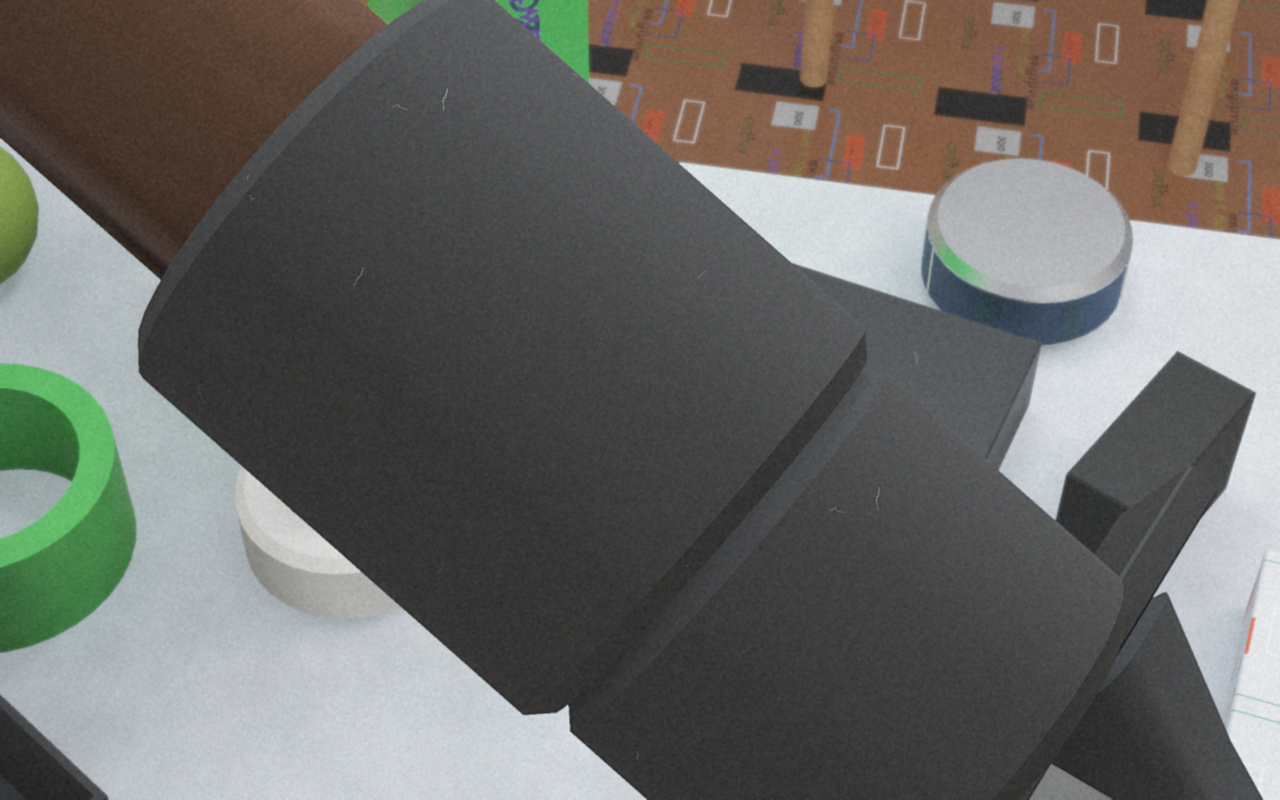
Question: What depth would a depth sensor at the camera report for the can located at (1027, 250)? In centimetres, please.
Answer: 89.1

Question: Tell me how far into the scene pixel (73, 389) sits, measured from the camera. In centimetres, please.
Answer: 82.1

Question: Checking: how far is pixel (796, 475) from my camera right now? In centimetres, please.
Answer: 28.0

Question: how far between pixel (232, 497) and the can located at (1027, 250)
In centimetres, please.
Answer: 33.4

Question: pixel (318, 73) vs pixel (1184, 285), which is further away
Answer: pixel (1184, 285)

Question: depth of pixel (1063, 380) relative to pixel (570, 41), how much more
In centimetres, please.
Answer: 20.7

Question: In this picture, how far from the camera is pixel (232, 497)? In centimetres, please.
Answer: 84.9

